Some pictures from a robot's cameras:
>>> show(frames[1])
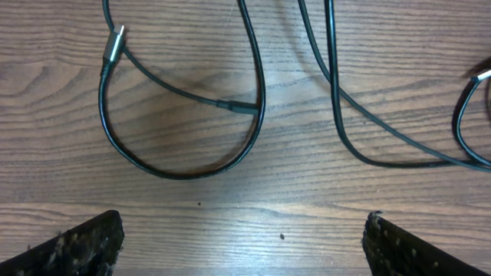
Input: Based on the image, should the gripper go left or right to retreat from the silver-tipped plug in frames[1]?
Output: Right.
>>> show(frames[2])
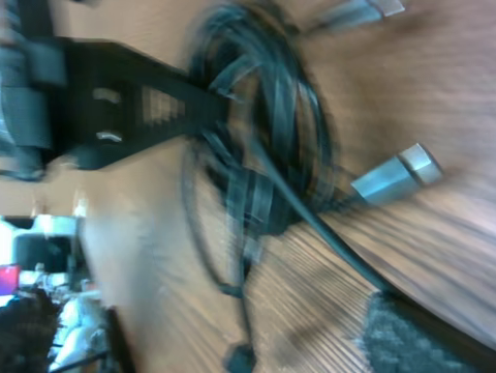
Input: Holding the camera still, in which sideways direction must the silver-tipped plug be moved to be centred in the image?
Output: Left.
